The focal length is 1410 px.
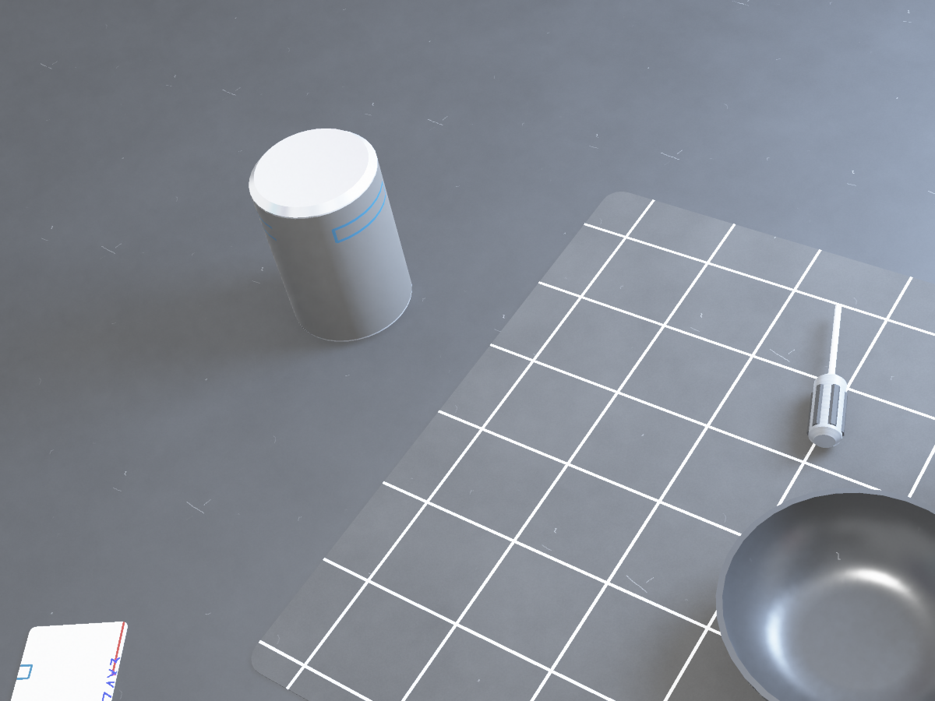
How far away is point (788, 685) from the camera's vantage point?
0.645m

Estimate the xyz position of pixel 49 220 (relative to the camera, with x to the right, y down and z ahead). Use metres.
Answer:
(-0.288, -0.090, 0.970)

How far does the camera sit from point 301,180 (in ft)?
2.565

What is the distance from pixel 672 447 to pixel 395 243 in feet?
0.663

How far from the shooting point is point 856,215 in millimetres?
848

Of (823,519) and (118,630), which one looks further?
(118,630)

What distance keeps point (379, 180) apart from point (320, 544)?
205 millimetres

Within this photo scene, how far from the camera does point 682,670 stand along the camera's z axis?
2.191ft

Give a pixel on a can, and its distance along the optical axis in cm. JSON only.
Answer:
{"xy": [332, 234], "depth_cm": 77.8}

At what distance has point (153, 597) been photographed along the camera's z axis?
74.6cm

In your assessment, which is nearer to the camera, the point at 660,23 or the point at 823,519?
the point at 823,519

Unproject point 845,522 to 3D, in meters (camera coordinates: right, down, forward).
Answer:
(0.183, 0.083, 0.684)

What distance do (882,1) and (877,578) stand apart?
474 millimetres

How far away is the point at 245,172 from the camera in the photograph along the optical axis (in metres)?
0.970

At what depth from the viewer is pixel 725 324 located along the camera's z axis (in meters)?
0.807

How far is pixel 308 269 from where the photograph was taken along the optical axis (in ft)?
2.621

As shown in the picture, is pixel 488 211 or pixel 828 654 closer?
pixel 828 654

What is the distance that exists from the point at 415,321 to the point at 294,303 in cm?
7.3
